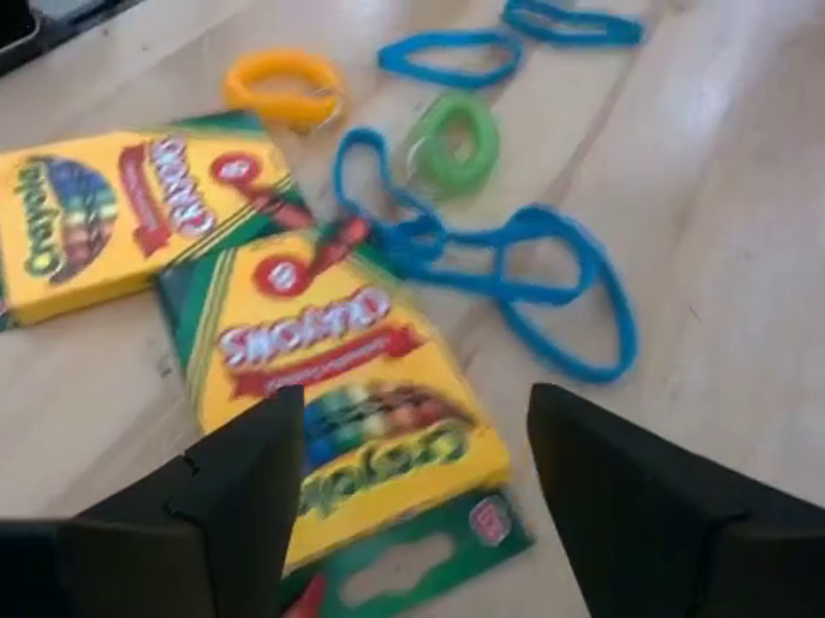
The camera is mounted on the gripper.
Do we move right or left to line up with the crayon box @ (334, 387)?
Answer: Left
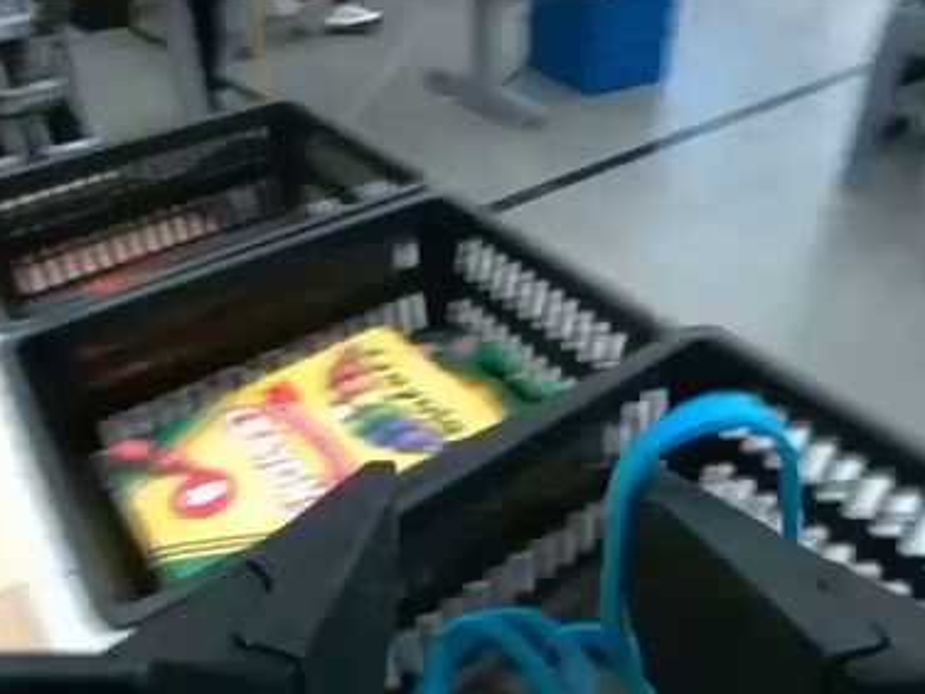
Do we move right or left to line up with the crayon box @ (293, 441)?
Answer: Left
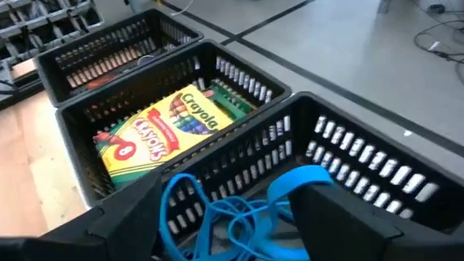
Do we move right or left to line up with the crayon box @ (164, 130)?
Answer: Left
